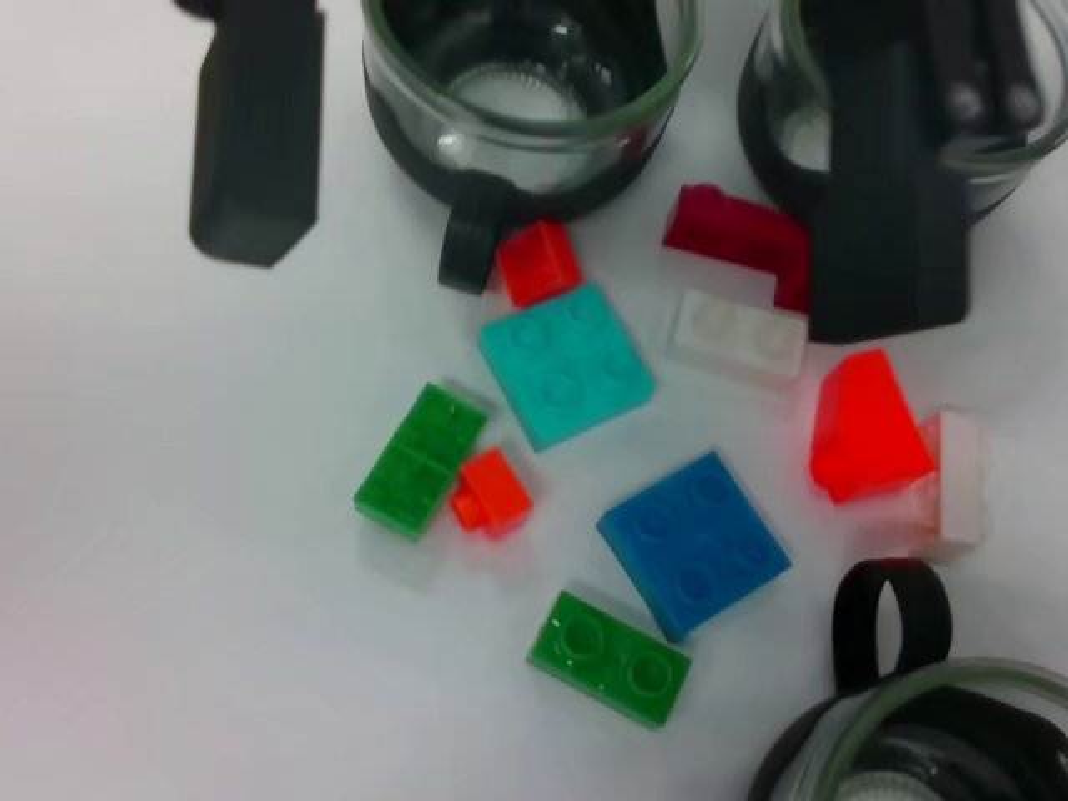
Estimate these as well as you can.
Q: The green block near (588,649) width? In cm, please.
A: 1.7 cm
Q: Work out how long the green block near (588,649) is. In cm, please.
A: 3.1 cm
